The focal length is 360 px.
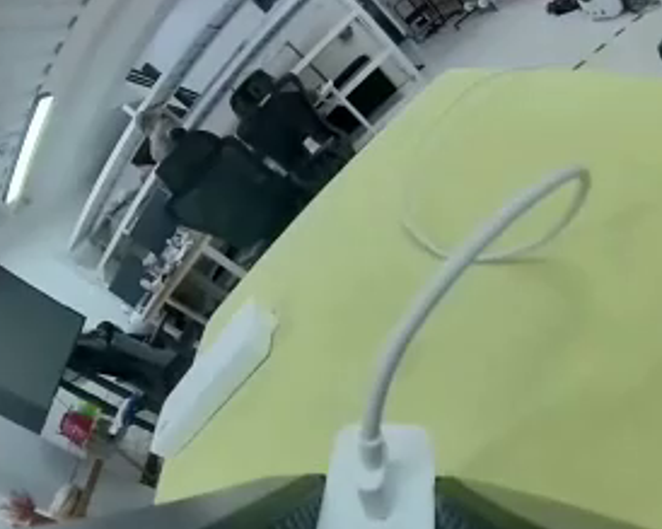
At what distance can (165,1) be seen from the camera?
10.252ft

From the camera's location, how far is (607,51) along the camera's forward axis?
1.489 metres

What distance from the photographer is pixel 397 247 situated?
0.277 metres

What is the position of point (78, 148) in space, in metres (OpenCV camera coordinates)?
(-3.061, -1.427, 3.999)

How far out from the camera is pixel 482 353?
15.2 centimetres

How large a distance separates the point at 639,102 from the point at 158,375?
2.510 m

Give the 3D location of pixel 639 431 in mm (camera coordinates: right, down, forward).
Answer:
(93, 50, 80)

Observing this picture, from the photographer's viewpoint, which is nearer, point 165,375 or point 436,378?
point 436,378

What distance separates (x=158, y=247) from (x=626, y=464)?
12.244 ft

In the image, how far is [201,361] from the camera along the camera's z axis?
408 mm

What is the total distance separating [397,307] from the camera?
0.745 ft

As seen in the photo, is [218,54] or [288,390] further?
[218,54]

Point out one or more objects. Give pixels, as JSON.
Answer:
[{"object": "white charger", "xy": [378, 510]}]

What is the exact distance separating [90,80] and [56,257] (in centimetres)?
193.0

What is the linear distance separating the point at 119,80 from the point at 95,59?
39.3 centimetres

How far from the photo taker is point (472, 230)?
0.699 feet

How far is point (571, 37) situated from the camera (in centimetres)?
188.3

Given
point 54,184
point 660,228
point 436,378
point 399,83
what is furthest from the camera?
point 54,184
